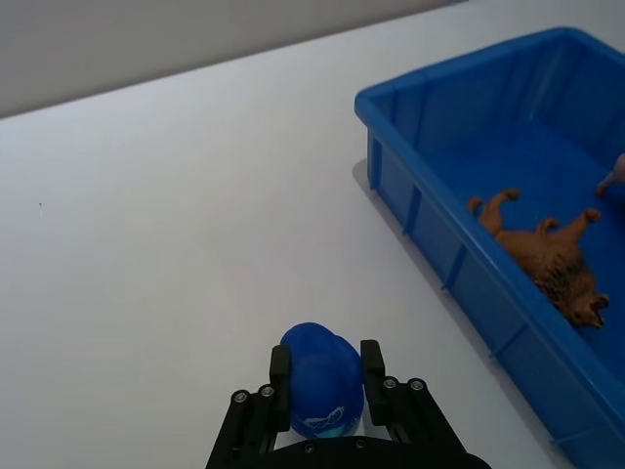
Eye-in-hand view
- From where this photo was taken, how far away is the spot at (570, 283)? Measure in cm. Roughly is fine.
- 20 cm or so.
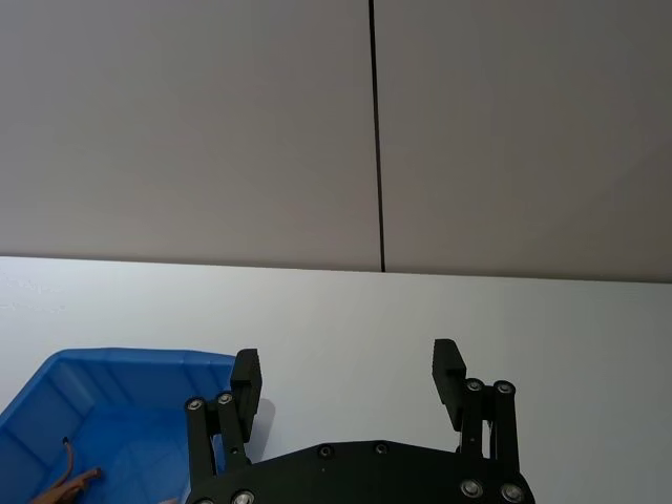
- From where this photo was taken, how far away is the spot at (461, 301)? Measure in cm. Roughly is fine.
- 46 cm or so.
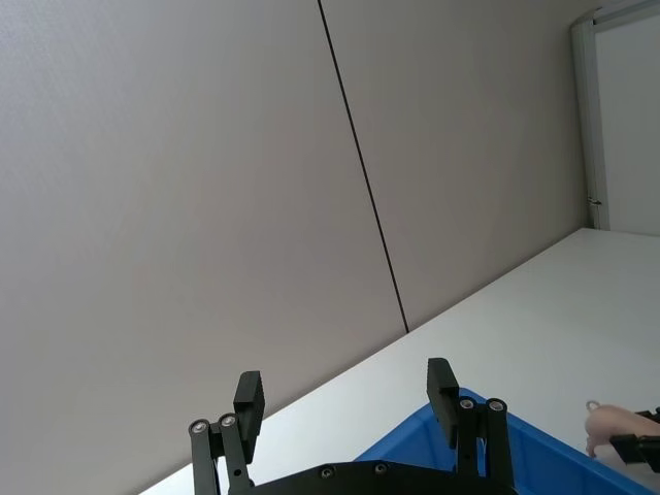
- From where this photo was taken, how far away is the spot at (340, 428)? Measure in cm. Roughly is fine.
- 45 cm or so.
